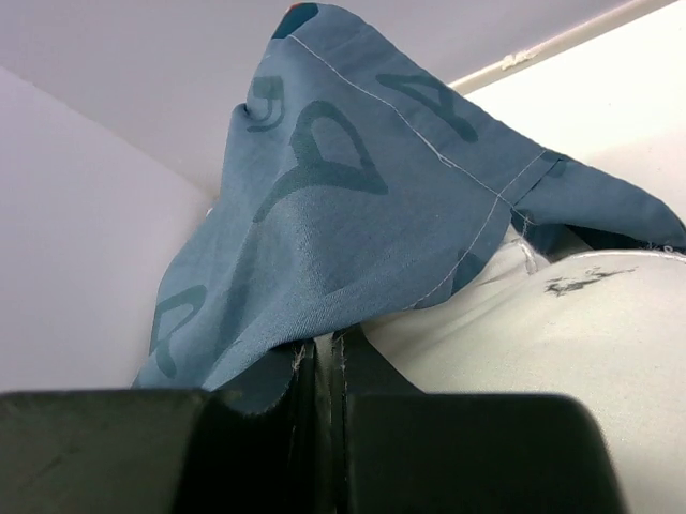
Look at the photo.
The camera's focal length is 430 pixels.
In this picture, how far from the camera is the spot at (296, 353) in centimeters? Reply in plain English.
The spot at (296, 353) sits 9.9 cm from the camera.
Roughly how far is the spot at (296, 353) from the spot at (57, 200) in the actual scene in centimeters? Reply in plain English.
The estimated distance from the spot at (57, 200) to the spot at (296, 353) is 75.0 cm.
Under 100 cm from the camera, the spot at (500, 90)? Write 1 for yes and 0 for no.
1
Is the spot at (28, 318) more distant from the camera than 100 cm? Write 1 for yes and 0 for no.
0
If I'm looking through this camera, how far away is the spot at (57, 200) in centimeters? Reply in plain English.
From where the picture was taken, the spot at (57, 200) is about 68.2 cm away.
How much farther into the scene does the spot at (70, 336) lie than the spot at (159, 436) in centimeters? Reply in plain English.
From the camera, the spot at (70, 336) is more distant than the spot at (159, 436) by 63.2 cm.
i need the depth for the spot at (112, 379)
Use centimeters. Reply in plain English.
Measured from the camera, the spot at (112, 379) is 69.8 cm away.
